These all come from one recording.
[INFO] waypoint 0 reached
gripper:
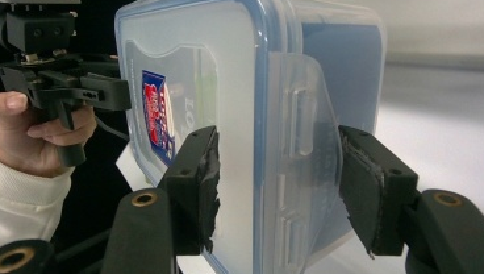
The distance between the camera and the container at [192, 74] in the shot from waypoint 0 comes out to 5.6 inches.
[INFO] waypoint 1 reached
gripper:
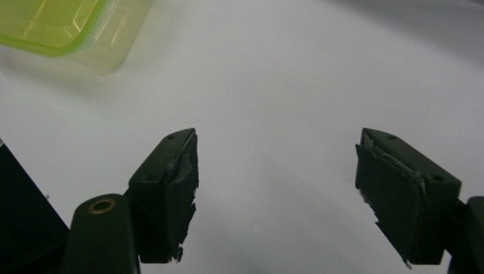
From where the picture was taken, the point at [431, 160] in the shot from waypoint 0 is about 7.9 inches away.
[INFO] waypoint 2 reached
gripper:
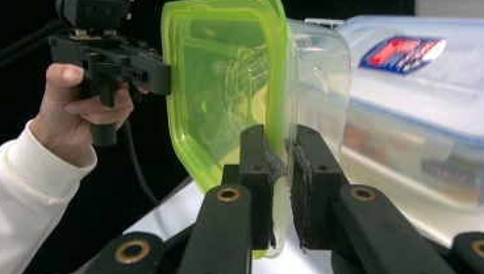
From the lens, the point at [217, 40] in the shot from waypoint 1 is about 8.8 inches away.
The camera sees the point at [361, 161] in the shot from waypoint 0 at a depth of 3.3 inches.
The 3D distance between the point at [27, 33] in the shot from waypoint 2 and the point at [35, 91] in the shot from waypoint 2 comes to 7.3 inches.
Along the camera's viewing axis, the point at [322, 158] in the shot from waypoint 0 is 3.8 inches out.
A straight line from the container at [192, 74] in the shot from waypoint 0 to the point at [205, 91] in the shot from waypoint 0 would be 0.8 inches long.
